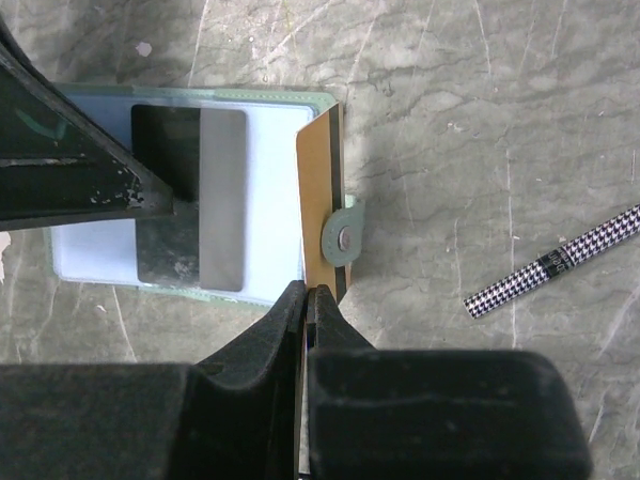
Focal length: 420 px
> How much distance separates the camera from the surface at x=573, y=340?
~17.9 centimetres.
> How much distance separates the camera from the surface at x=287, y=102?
~19.1 centimetres.
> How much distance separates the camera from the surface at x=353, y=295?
~19.9 centimetres.
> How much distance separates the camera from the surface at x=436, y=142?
~17.8 centimetres.
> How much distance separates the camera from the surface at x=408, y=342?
~19.8 centimetres.
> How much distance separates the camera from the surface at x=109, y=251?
~21.5 centimetres.
